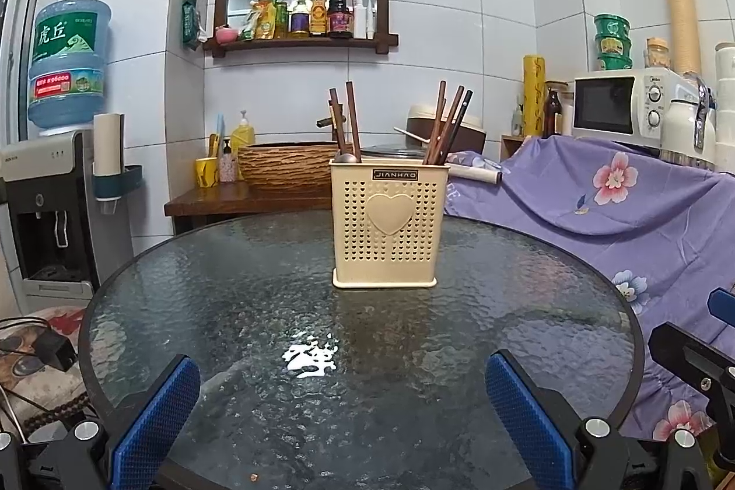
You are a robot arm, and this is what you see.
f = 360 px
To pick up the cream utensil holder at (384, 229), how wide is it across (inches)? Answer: Approx. 5.1 inches.
